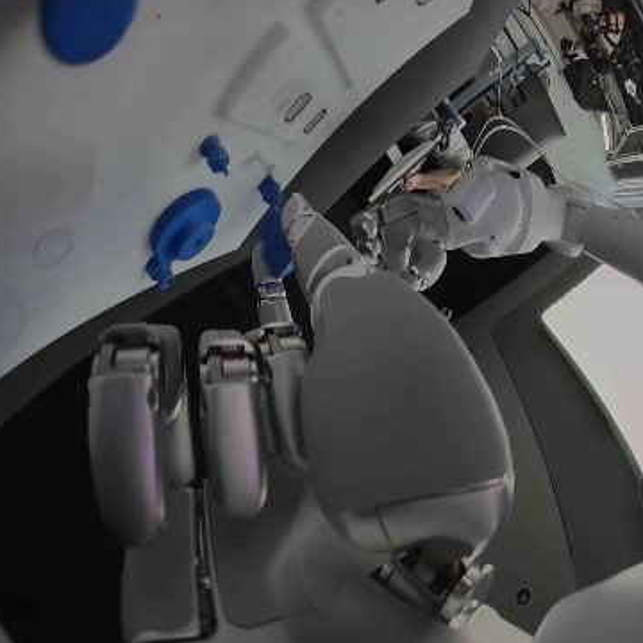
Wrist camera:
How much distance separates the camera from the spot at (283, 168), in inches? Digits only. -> 9.0
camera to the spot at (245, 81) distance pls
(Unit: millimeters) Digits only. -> 95
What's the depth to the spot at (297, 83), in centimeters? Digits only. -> 11.9
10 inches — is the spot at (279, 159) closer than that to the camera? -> Yes.
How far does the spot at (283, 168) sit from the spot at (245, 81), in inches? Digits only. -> 5.4
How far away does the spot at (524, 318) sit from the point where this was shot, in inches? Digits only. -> 78.8
